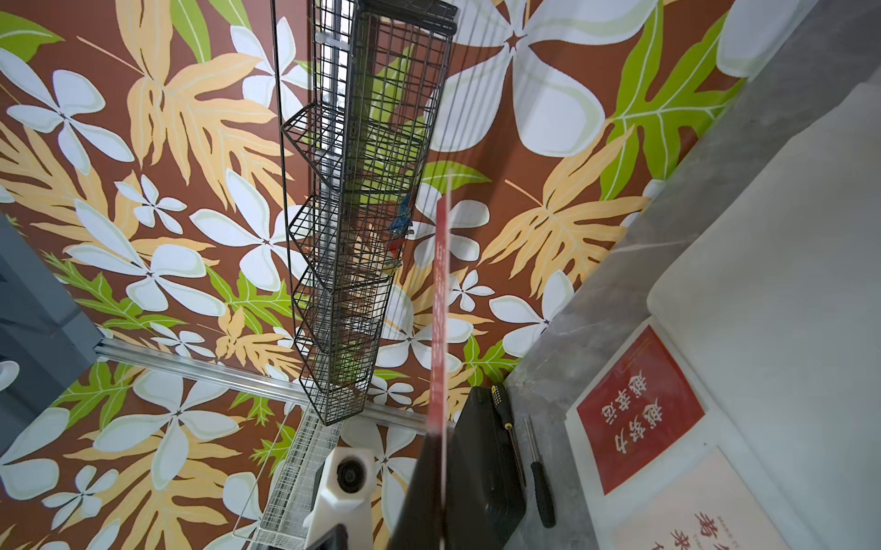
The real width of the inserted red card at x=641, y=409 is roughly 92 millimetres.
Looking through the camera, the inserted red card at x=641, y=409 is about 301 millimetres away.
